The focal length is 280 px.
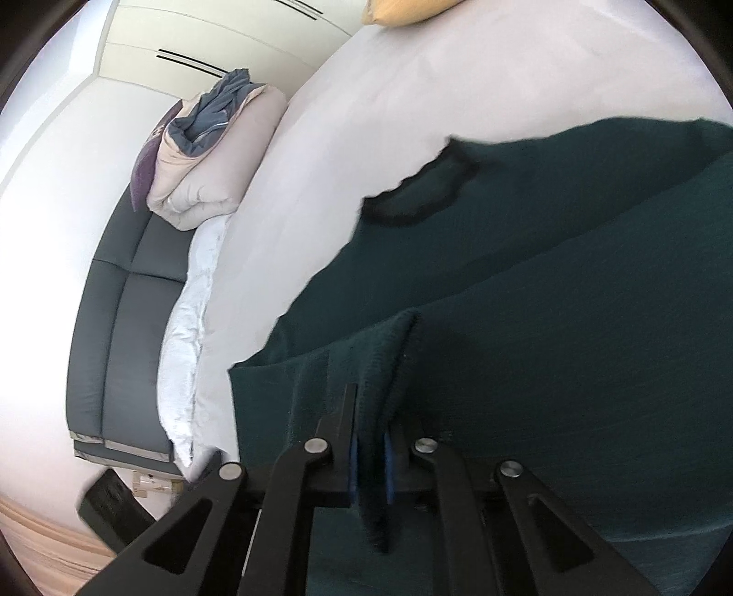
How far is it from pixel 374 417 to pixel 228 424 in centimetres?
44.5

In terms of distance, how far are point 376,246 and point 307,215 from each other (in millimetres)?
185

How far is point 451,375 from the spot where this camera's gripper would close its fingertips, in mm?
45

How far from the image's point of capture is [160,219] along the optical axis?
1111mm

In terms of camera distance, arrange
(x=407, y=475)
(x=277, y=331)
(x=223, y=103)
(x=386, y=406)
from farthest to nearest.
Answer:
1. (x=223, y=103)
2. (x=277, y=331)
3. (x=386, y=406)
4. (x=407, y=475)

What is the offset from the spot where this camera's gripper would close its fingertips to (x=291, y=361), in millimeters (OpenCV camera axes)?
(-70, 11, 124)

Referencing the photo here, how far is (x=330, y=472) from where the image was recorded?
6.9 centimetres

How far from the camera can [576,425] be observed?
84 mm

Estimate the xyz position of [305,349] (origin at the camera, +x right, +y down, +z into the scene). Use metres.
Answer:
(-0.055, 0.036, 0.256)

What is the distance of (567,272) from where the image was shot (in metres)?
0.100

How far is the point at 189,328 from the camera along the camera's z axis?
34.02 inches

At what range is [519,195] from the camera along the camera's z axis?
0.128 m

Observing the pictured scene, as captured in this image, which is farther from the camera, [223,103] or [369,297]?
[223,103]

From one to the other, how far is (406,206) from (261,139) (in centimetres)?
100.7

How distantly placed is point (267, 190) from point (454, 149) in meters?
0.553

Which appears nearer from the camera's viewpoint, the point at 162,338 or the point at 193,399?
the point at 193,399

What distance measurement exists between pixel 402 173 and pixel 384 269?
0.097 meters

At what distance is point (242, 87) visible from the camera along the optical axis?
794mm

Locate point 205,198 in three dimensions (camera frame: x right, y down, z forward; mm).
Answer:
(-604, -428, 872)

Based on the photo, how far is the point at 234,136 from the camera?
0.813 m

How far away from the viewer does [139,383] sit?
2.988ft

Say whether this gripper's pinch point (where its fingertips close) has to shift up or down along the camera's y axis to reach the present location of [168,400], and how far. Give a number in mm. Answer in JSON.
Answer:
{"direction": "down", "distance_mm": 283}

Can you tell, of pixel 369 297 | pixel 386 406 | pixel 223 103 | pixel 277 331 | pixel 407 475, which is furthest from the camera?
pixel 223 103

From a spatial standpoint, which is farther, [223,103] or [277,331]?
[223,103]

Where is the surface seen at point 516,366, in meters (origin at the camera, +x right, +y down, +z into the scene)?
(0.070, 0.026, 0.112)

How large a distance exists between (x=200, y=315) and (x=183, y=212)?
52.9 centimetres

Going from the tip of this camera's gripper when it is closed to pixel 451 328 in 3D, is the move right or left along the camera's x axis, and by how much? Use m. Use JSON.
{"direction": "right", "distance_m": 0.045}
